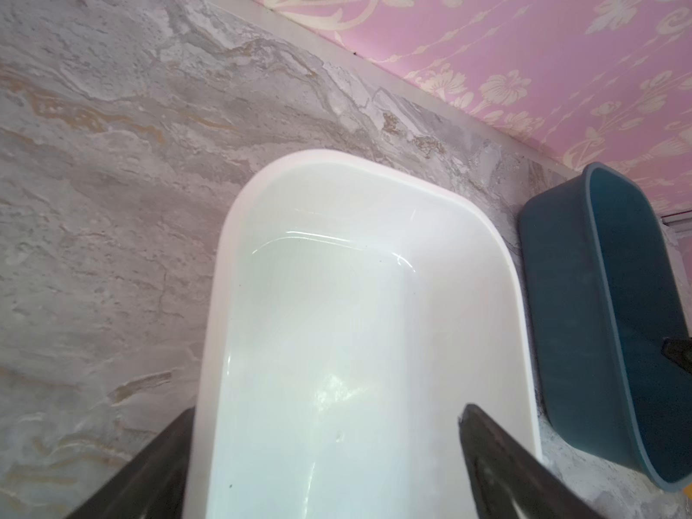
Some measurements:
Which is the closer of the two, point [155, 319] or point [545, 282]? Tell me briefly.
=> Point [155, 319], I think.
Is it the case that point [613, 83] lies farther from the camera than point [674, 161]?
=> nope
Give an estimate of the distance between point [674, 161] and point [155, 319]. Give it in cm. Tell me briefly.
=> Somewhere around 64.1 cm.
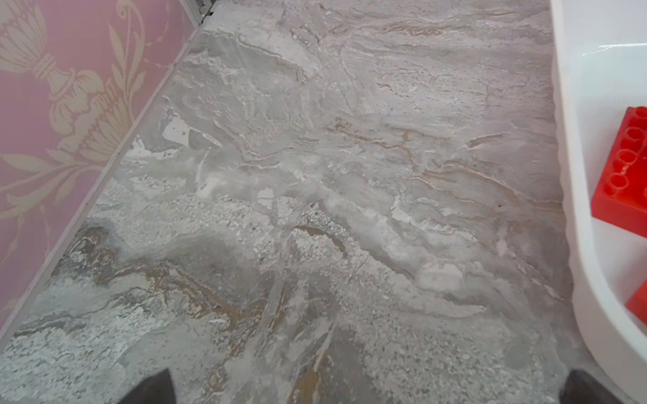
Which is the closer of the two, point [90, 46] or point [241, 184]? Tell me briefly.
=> Point [241, 184], I think.
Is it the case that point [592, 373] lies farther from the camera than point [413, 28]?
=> nope
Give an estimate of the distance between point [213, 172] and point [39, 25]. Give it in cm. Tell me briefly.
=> Somewhere around 19.1 cm.
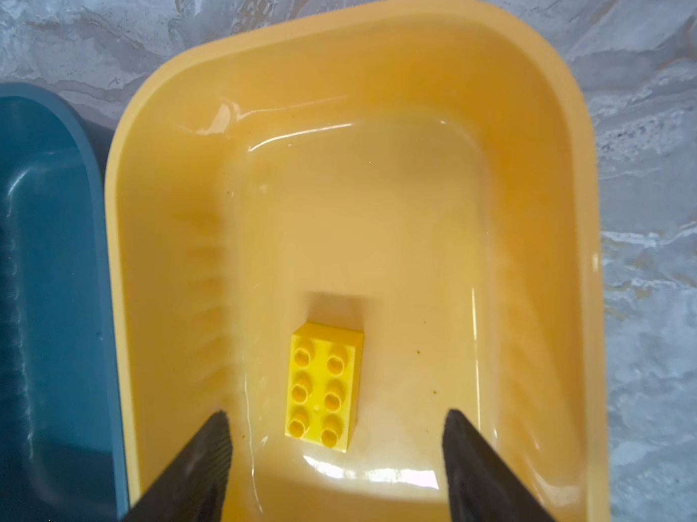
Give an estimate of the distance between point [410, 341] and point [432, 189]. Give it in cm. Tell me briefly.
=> Somewhere around 7.0 cm.
